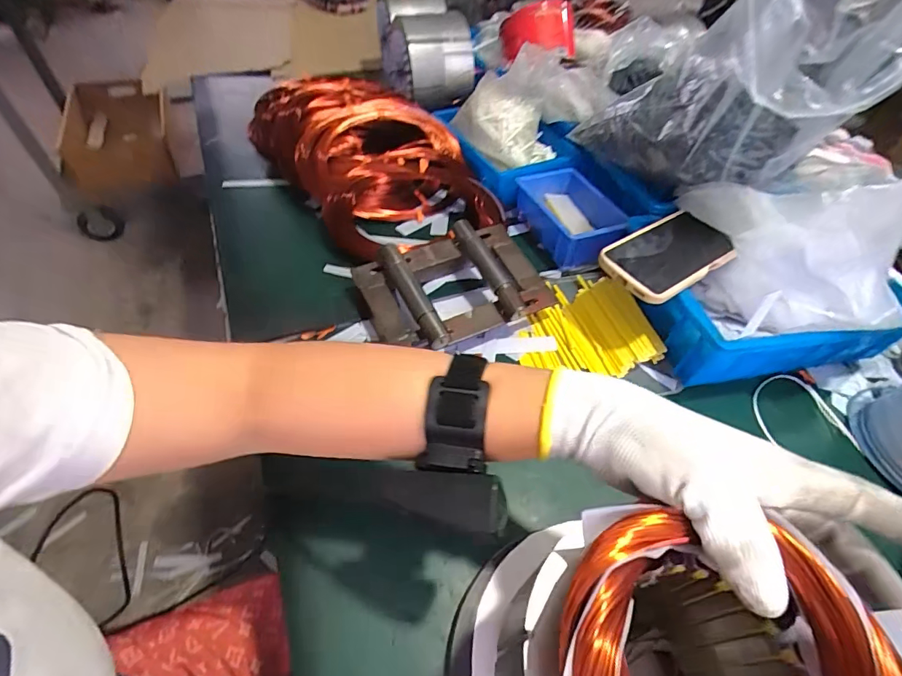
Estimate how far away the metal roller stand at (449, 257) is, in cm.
50.7
